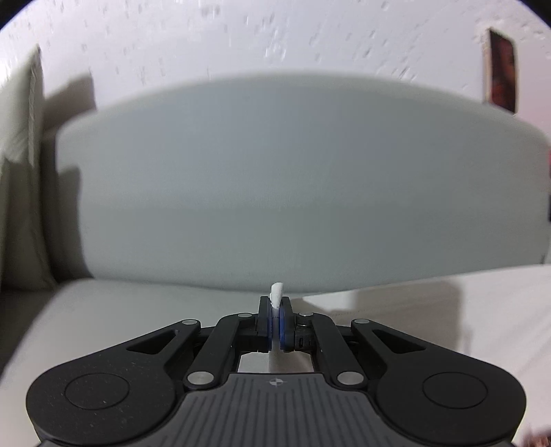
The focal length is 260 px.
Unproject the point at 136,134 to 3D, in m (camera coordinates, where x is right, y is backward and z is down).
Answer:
(-0.202, -0.302, -0.155)

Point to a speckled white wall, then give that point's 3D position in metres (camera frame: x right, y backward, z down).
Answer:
(241, 34), at (-0.058, -0.303, -0.329)

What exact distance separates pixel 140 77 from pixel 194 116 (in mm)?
209

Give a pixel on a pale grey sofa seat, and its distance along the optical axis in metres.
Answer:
(120,309), 0.285 metres

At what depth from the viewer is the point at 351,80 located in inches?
10.51

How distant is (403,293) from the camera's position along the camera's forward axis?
0.283 metres

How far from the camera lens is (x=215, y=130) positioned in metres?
0.290

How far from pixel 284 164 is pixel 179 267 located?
19.7cm

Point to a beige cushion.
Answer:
[20,137]

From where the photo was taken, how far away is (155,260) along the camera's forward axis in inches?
13.44

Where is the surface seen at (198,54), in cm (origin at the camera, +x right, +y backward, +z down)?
(-13.2, -32.5, -31.1)

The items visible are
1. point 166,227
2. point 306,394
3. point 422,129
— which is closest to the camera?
point 306,394

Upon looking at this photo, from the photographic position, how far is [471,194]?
0.270m

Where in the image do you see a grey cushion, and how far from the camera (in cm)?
(275,179), 29.6 cm

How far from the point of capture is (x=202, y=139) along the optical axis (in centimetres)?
29.4

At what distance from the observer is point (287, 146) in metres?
0.285

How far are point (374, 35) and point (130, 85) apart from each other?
1.422 feet

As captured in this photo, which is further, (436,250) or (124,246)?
(124,246)

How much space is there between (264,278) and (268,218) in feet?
0.254

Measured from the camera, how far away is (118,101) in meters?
0.371

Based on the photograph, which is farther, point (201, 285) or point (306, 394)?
point (201, 285)
